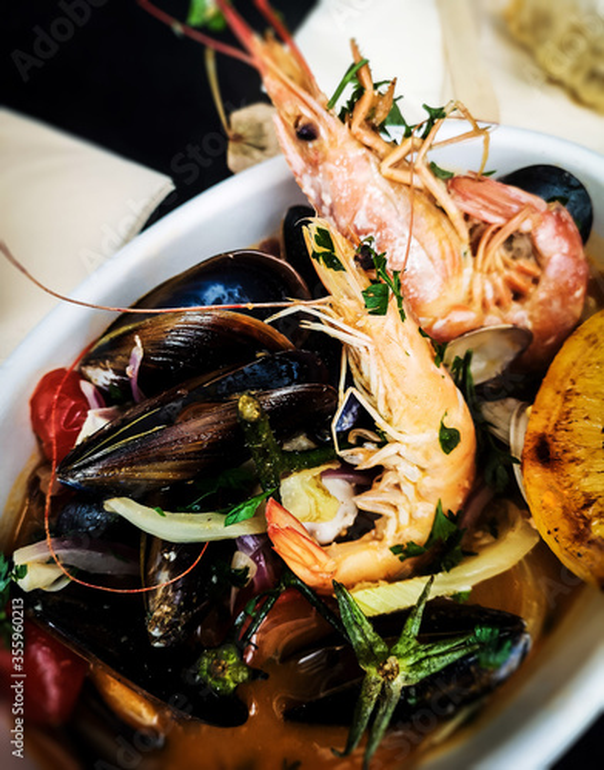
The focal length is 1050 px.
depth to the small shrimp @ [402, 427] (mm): 241
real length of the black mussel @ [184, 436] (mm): 65
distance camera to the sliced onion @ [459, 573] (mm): 236
